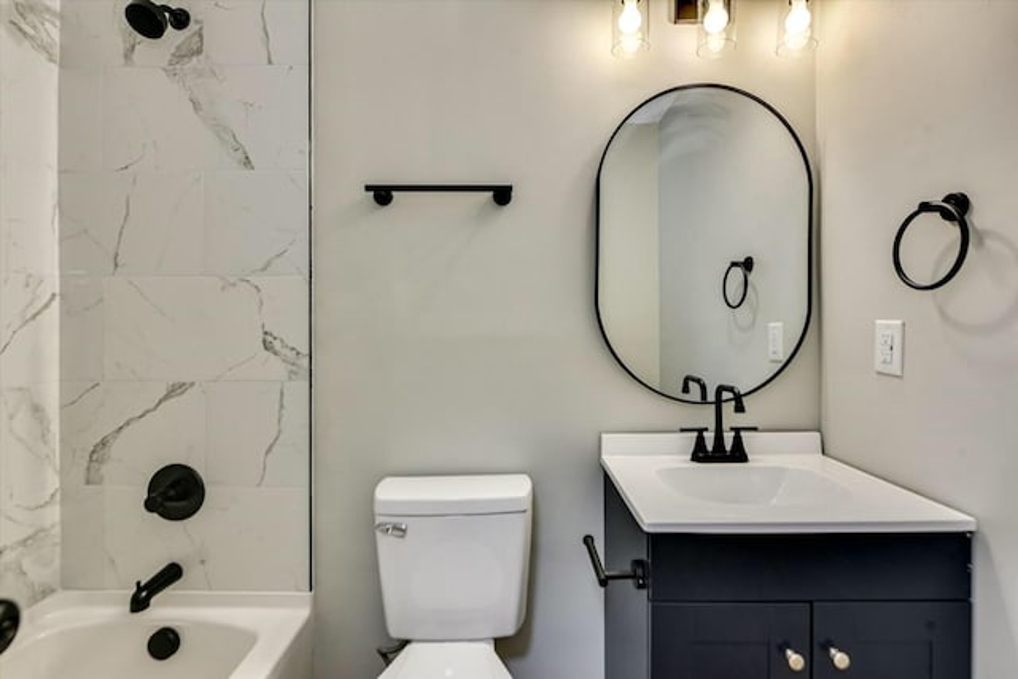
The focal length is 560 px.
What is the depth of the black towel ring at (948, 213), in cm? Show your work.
Edge pixels: (931, 200), (931, 291)
Real size ≈ 17.1 cm
Size in the image = 291 - 200 = 91 px
Depth = focal length × real size / size in the image = 560 × 17.1 / 91 = 105.2 cm
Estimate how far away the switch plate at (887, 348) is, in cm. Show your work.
Edge pixels: (889, 319), (887, 375)
Real size ≈ 12.9 cm
Size in the image = √((889 - 887)² + (375 - 319)²) = 56 px
Depth = focal length × real size / size in the image = 560 × 12.9 / 56 = 129.0 cm
